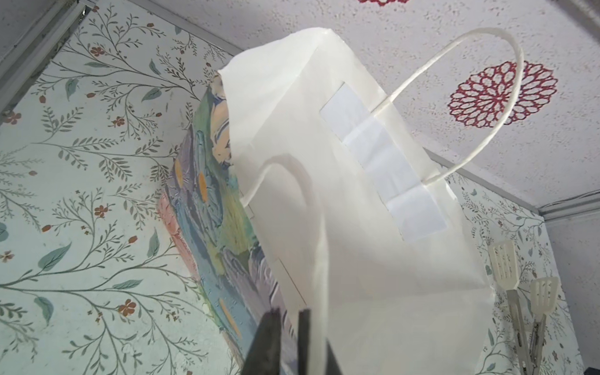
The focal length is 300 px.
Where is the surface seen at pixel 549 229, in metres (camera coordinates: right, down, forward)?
(0.713, 0.107, 0.882)

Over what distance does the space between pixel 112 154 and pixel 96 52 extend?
0.490 ft

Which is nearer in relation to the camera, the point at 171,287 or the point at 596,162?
the point at 171,287

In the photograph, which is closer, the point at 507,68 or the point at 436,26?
the point at 436,26

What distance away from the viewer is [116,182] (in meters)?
0.36

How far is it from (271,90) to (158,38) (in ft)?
1.12

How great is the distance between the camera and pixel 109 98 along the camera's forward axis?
0.38 meters

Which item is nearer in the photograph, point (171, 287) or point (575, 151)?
point (171, 287)

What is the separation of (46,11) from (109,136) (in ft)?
0.77

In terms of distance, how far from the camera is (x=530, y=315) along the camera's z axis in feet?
2.21

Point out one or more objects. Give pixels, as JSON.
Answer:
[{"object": "cord handle", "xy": [318, 308]}]

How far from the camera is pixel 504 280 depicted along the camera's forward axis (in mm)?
666

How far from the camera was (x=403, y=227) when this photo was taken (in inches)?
9.85

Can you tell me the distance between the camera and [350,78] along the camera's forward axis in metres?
0.22

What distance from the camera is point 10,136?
0.32 meters

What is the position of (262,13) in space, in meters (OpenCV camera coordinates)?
(-0.065, -0.278, 0.477)

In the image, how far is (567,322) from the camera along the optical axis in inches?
28.45

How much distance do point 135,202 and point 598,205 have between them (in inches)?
41.49
